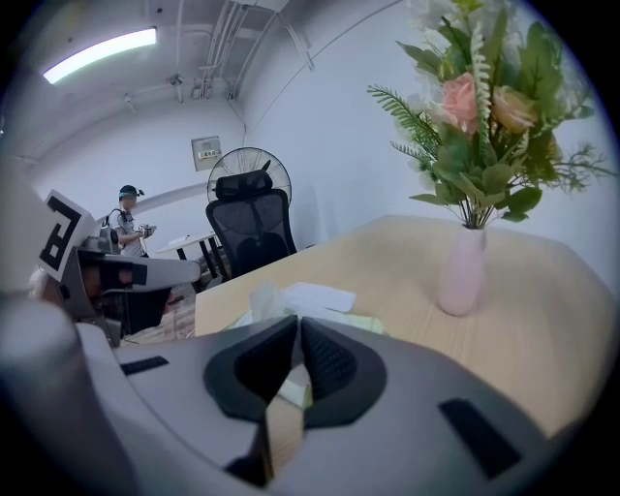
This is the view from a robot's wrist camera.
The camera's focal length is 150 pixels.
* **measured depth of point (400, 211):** 76.0 cm
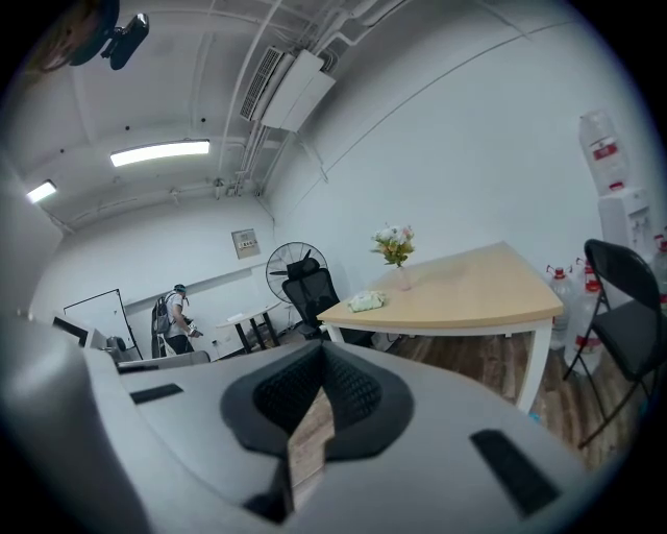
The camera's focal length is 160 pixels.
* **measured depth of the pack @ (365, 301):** 70.3 cm
